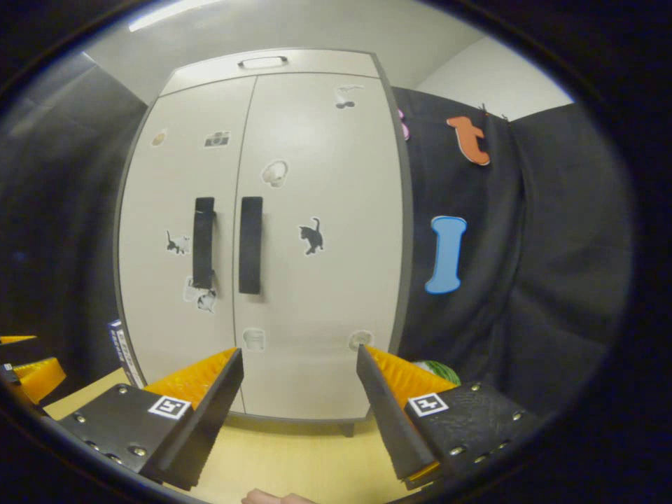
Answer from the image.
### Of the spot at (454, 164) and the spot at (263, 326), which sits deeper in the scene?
the spot at (454, 164)

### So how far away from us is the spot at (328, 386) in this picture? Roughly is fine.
34 cm

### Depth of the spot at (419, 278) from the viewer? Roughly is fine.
67 cm

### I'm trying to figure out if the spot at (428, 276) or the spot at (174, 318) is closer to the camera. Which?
the spot at (174, 318)

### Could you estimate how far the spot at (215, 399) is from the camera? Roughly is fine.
7 cm

